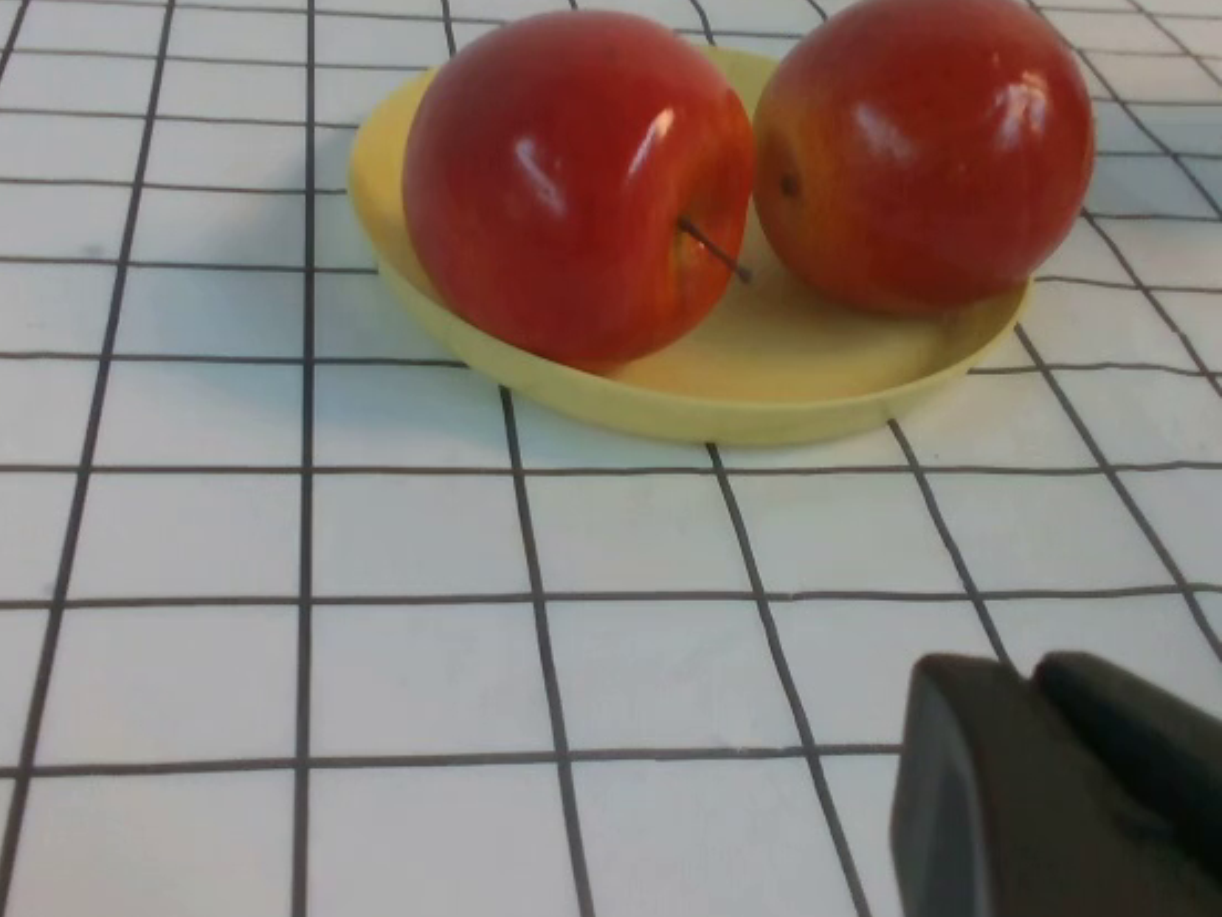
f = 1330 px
1. How broad is the apple @ 581,131, in centimeters? Answer in JSON.
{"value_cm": 8.1}
2. How much distance lies between the apple @ 581,131 and the yellow plate @ 782,366, point to point, in centimeters? Answer in JSON.
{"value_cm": 9.3}
3. Need depth of the apple @ 581,131 from the camera. I need it in centimeters. Answer in JSON.
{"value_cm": 28.7}
